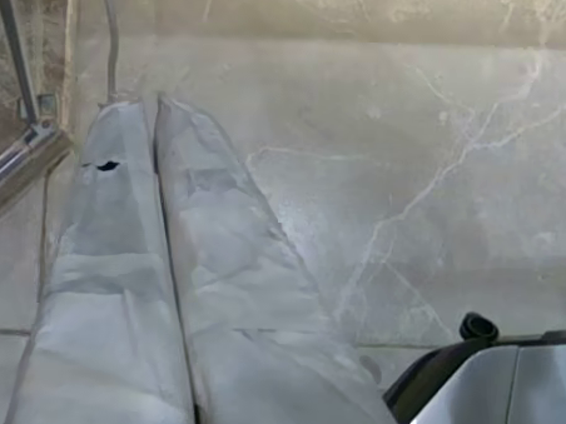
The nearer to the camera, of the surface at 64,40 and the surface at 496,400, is the surface at 496,400.
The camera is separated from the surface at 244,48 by 778 millimetres.
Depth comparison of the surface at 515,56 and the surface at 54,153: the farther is the surface at 515,56.
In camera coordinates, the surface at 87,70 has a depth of 735 millimetres.
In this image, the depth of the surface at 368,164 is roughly 782 millimetres.
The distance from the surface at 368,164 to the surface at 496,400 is 315 millimetres.
